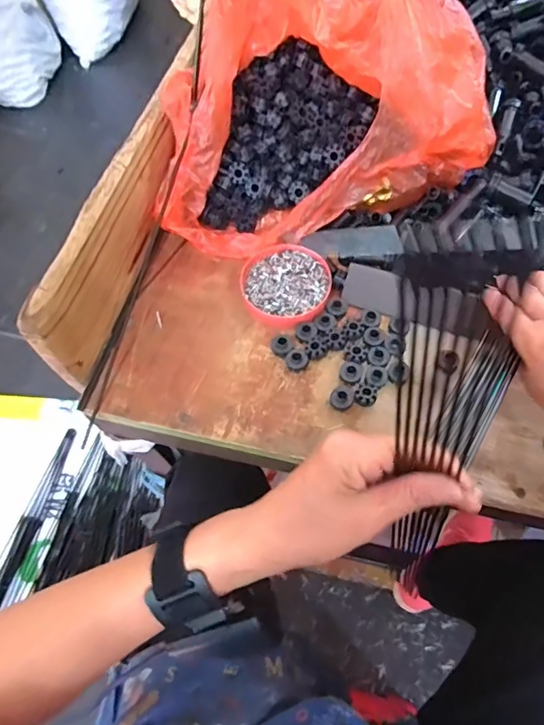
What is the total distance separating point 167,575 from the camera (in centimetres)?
27.2

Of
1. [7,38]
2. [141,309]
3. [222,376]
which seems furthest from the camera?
[7,38]

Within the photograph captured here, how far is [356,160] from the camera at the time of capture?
41.7cm

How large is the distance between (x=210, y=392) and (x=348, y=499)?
0.631 ft

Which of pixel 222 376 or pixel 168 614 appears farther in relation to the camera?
pixel 222 376

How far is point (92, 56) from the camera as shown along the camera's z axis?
2.042 m

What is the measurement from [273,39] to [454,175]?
204 millimetres

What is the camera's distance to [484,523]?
0.839 meters

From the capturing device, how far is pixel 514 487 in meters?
0.350

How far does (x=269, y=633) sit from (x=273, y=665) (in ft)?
0.605

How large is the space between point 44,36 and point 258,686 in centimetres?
223.9

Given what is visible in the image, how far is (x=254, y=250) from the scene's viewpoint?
474mm

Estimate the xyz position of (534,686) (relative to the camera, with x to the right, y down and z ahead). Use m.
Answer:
(0.232, 0.287, 0.368)

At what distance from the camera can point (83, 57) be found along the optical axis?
6.711ft

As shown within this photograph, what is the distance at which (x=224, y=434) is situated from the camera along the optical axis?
1.300 ft

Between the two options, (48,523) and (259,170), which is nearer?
(259,170)

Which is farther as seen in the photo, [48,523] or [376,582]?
[48,523]

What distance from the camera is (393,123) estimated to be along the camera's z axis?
1.320 feet

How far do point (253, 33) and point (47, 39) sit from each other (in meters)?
1.884

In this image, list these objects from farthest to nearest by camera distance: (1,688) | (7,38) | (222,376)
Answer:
(7,38), (222,376), (1,688)

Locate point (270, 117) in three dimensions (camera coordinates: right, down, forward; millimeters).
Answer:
(4, -224, 476)

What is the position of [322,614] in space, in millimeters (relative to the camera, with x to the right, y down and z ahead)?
(116, 564, 1007)

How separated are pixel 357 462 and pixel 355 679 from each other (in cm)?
91.6
